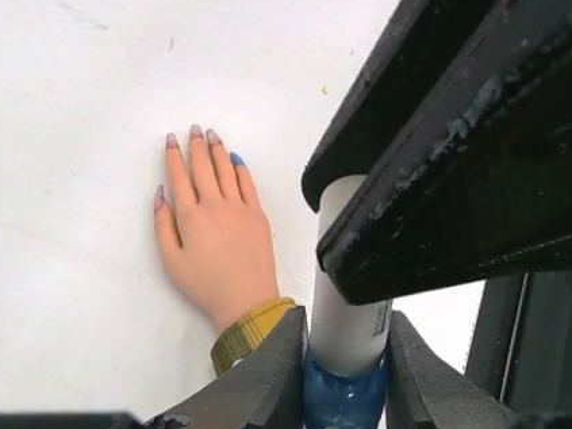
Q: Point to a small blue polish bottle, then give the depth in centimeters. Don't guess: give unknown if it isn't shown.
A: (344, 412), 11.7 centimetres
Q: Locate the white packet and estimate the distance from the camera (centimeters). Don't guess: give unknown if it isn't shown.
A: unknown
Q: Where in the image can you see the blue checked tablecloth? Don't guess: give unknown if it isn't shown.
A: unknown
